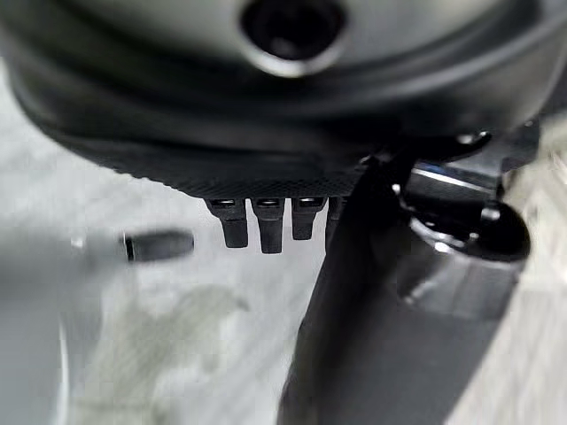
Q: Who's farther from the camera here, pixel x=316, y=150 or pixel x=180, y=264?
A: pixel x=180, y=264
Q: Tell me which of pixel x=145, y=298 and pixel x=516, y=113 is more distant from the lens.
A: pixel x=145, y=298
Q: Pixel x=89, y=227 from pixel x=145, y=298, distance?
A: 176 millimetres
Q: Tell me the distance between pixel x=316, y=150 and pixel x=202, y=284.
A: 587 millimetres
